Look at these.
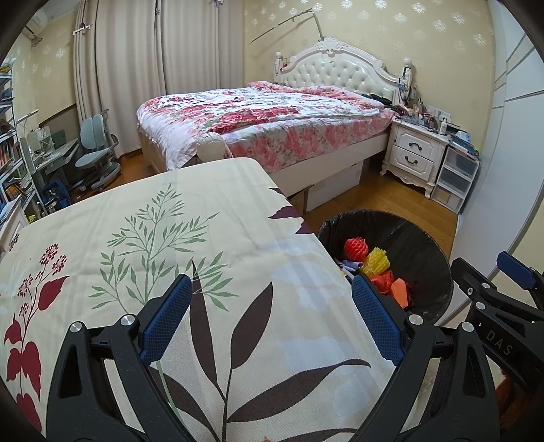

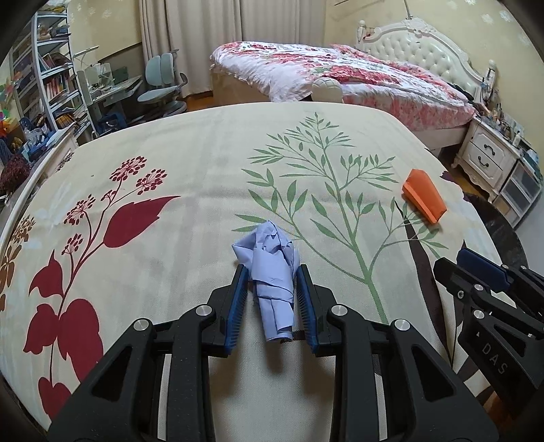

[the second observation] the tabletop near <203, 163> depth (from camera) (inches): 8.5
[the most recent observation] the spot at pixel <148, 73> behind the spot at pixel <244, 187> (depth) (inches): 56.6
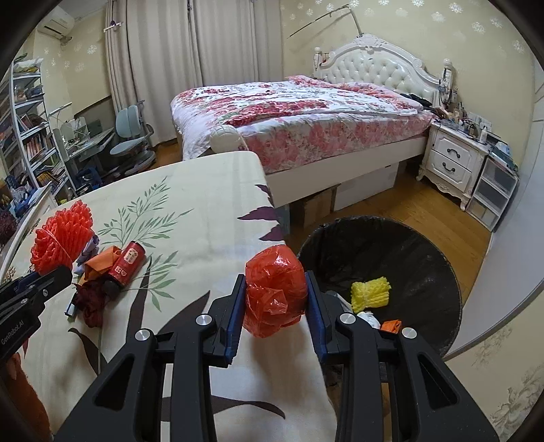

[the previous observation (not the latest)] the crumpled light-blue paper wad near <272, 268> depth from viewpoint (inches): 4.3
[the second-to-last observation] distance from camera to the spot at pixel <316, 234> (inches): 6.0
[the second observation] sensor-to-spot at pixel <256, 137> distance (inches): 9.8
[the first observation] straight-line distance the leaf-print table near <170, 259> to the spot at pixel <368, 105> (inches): 66.7
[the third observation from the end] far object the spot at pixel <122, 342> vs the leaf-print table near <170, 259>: leaf-print table near <170, 259>
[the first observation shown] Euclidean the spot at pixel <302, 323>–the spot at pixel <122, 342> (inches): 6.1
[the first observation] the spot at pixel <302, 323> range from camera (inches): 6.8
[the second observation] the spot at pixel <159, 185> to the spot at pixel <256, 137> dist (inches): 5.1
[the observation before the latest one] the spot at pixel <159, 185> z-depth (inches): 7.7
